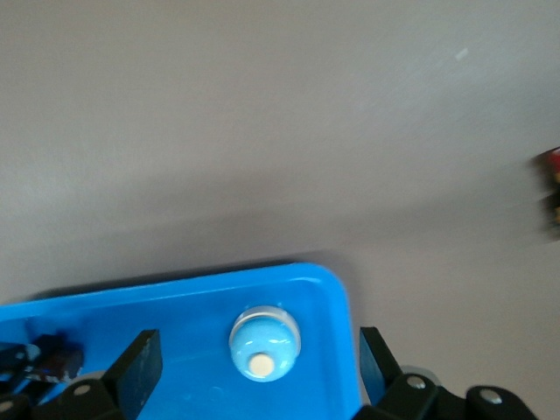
(1) Which of these is closer to the viewer: point (102, 338) or the bell at pixel (265, 343)?
Solution: The bell at pixel (265, 343).
(2) point (389, 333) further than 17 centimetres from cam
Solution: Yes.
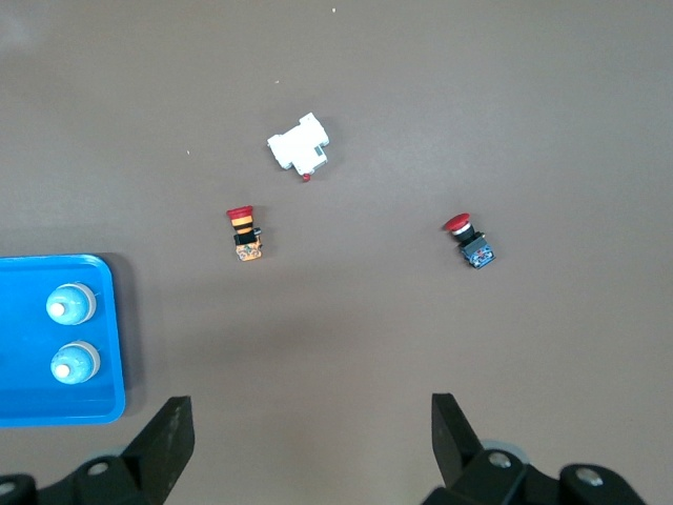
(3) the white breaker at pixel (297, 145) further than 40 centimetres from cam
Solution: Yes.
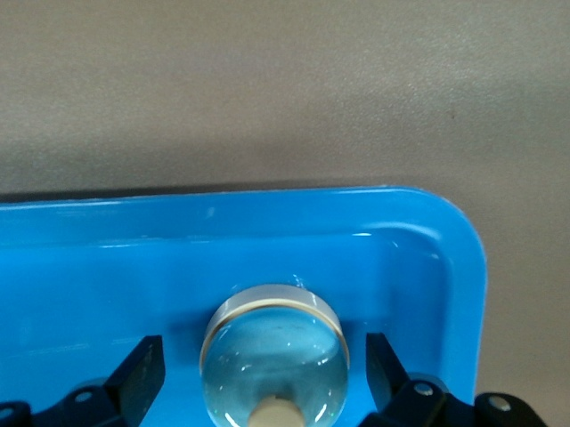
(4) point (195, 61) further than 7 centimetres from cam
Solution: Yes.
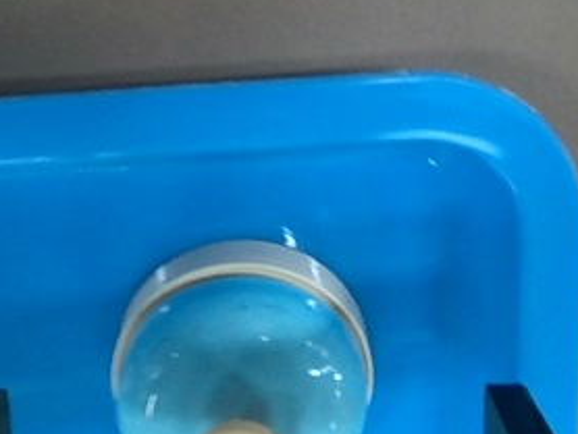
(5) the bell at pixel (244, 378) further than 36 centimetres from cam
Solution: No.
